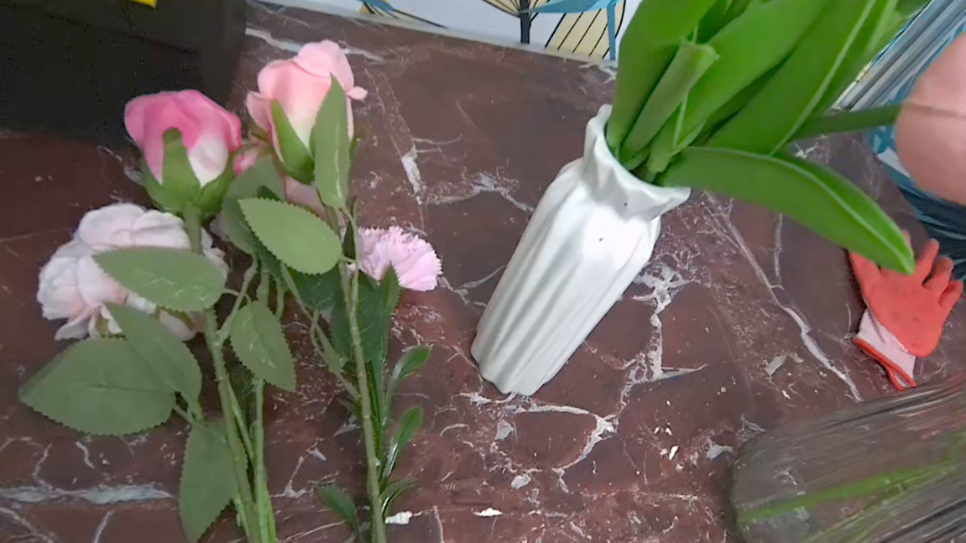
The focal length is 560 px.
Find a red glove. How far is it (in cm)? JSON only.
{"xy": [914, 300], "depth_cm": 60.6}
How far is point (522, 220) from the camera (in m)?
0.453
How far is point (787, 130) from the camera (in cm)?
17.1
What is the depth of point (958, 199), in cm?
13.0
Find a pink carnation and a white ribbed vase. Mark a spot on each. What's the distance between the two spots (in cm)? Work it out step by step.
Pink carnation: pixel (394, 248), depth: about 32.3 cm
White ribbed vase: pixel (589, 237), depth: about 25.6 cm
Offset across the image: about 10.8 cm
Depth offset = 32.3 - 25.6 = 6.7 cm
Total distance = sqrt(offset across the image^2 + depth offset^2) = sqrt(10.8^2 + 6.7^2) = 12.7 cm
